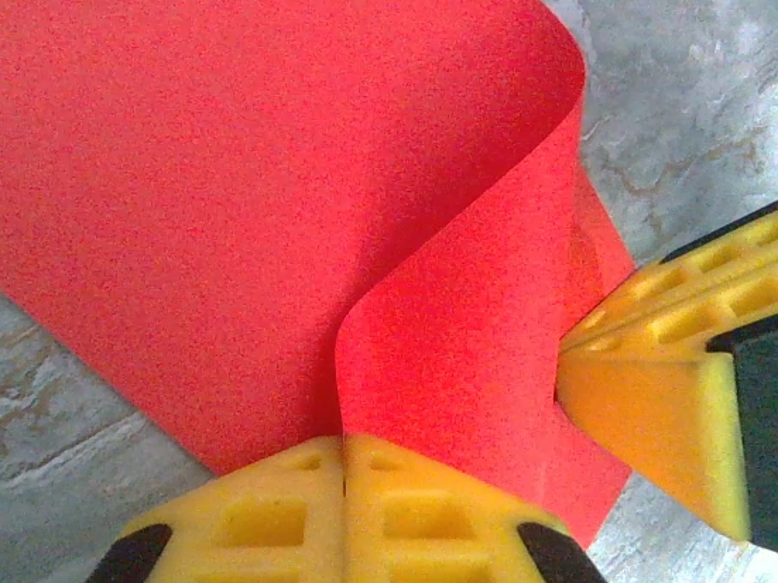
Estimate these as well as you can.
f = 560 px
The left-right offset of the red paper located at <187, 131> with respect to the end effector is 23 mm to the left.
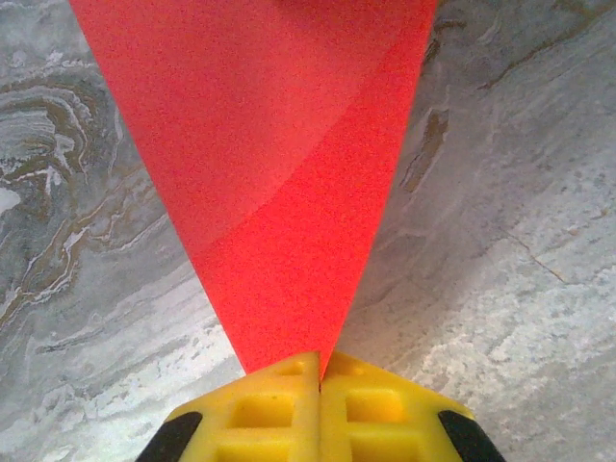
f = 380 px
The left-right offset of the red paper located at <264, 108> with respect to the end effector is 17 mm to the left.
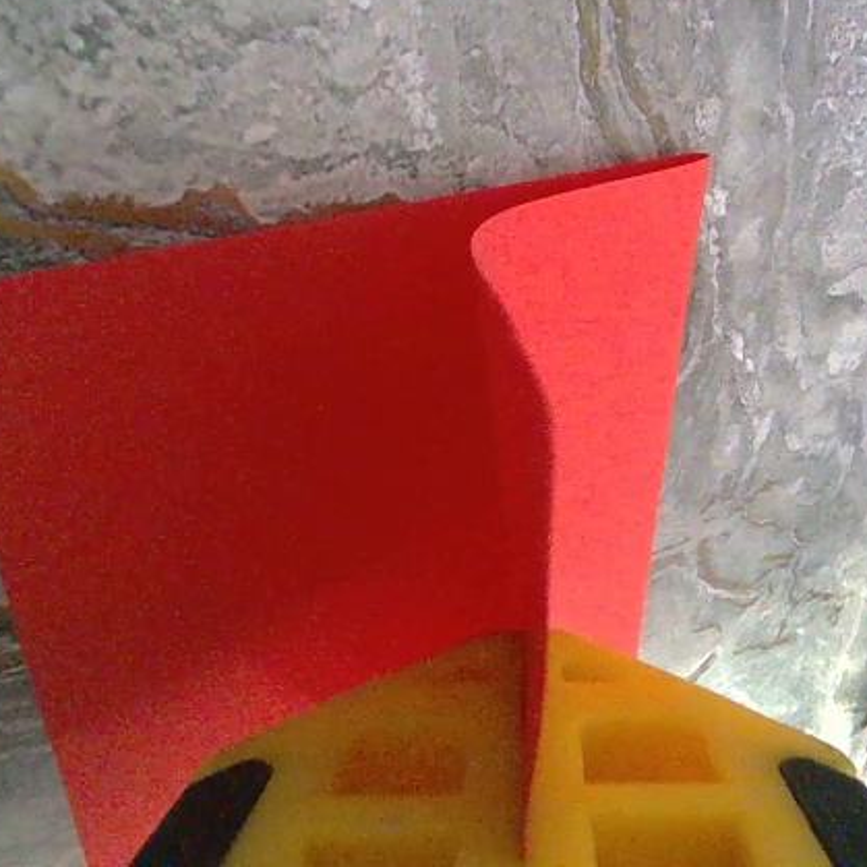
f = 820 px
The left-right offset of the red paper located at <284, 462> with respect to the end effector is 25 mm to the left.
